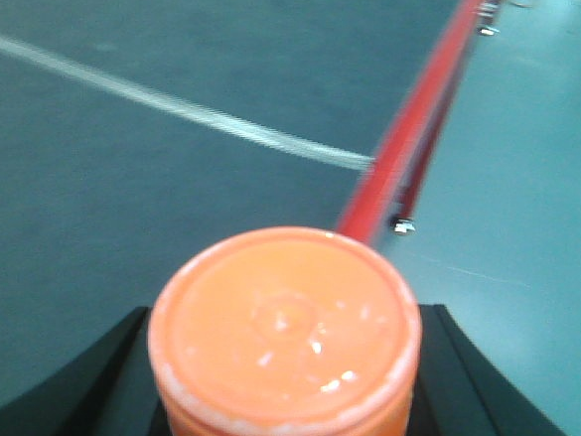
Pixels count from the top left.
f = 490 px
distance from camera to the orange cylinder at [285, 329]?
It's about 8.6 cm away.

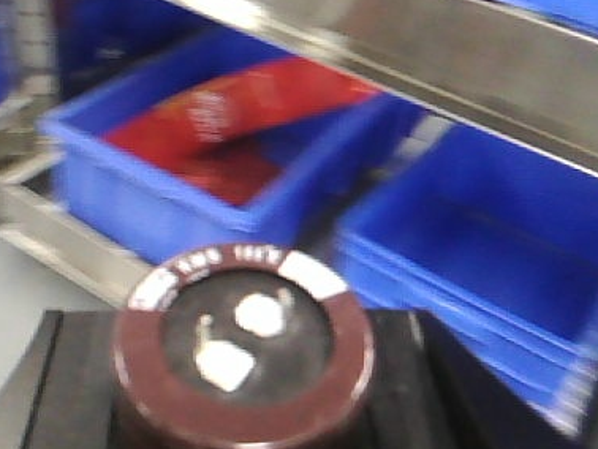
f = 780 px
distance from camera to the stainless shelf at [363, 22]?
It's about 66.2 cm away.

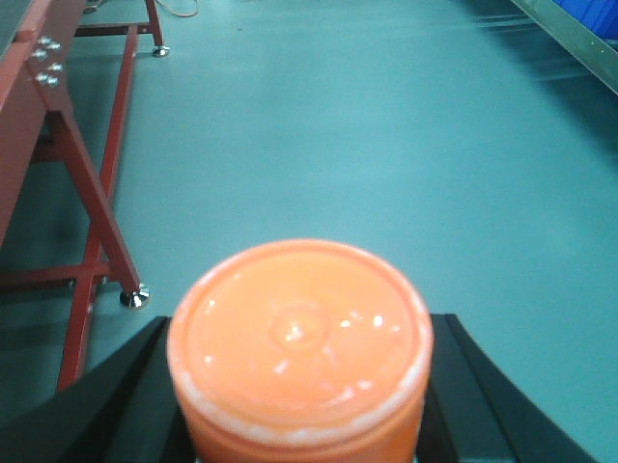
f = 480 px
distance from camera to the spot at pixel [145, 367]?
It's about 11.1 cm away.

